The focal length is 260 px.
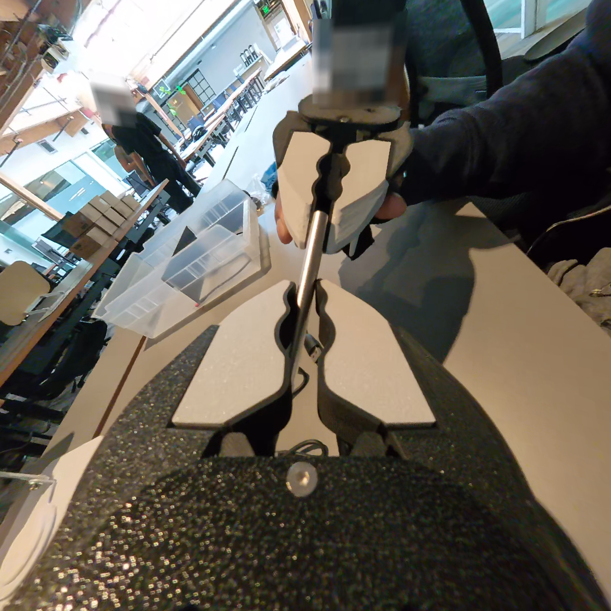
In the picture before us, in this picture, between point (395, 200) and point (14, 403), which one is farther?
point (14, 403)

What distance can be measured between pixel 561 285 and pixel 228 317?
14.04 inches

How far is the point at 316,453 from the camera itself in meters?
0.205

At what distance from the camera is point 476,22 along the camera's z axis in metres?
0.607

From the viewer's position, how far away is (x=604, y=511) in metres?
0.119

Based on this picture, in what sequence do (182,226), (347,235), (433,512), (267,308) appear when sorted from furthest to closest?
(182,226) > (347,235) > (267,308) > (433,512)

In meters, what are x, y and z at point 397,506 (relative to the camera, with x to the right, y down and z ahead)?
(0.016, 0.036, 0.045)

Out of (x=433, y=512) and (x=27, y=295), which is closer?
(x=433, y=512)

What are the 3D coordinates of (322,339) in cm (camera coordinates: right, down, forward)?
(0.7, 1.4, 10.4)

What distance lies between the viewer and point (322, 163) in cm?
15.7

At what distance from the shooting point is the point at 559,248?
0.303m

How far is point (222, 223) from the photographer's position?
558 millimetres

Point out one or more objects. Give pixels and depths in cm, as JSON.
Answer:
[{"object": "dark usb plug", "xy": [312, 347], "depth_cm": 26.2}, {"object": "beige table", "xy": [512, 330], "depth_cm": 18.2}, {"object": "slim silver usb hub", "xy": [311, 251], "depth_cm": 12.3}]

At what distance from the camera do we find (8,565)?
307mm

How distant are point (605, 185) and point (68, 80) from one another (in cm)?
776.5

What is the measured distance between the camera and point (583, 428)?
13.8cm

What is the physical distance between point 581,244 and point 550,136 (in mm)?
120

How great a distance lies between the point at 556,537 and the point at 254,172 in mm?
986
